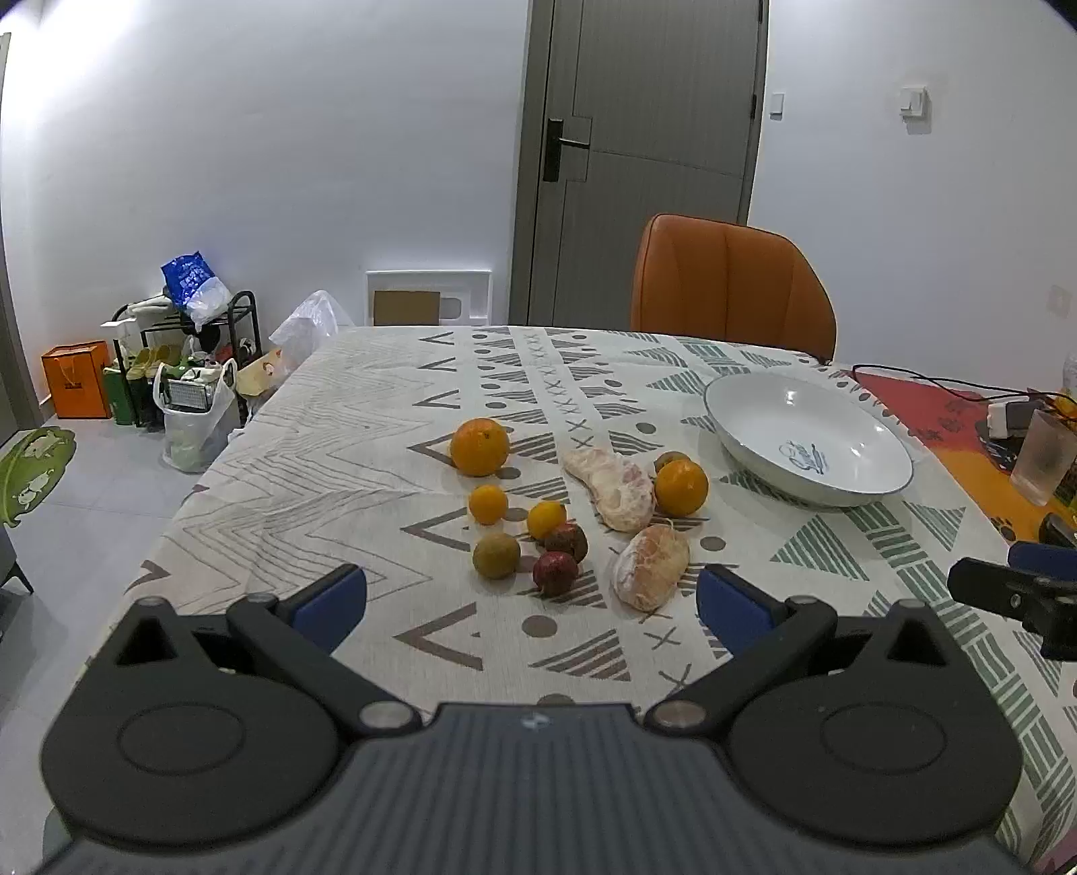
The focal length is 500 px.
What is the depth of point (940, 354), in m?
0.883
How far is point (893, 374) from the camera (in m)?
0.701
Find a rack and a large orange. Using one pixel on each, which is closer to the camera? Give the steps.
Rack: at (241, 305), depth ≈ 166.8 cm
Large orange: at (480, 441), depth ≈ 35.2 cm
Compare the depths: 35.2 < 166.8
Closer to the camera: large orange
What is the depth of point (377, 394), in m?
0.465
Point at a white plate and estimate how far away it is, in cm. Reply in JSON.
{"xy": [802, 435], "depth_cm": 45.3}
